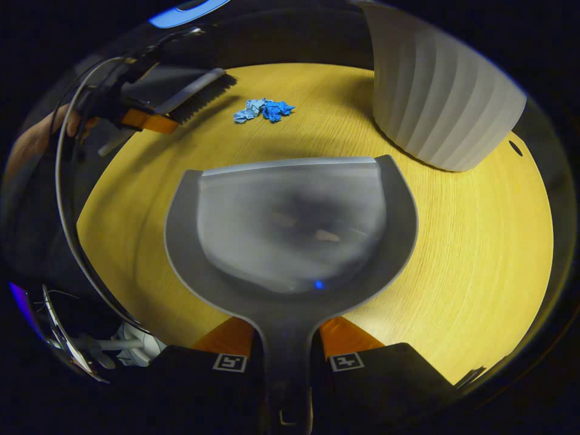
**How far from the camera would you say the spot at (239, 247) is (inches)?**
7 in

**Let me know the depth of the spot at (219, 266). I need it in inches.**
6 in

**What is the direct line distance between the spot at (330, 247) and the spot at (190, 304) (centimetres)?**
17 cm

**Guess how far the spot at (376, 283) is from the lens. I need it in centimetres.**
12 cm

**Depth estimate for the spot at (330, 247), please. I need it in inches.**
6 in

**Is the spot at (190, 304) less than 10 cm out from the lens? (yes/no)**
no

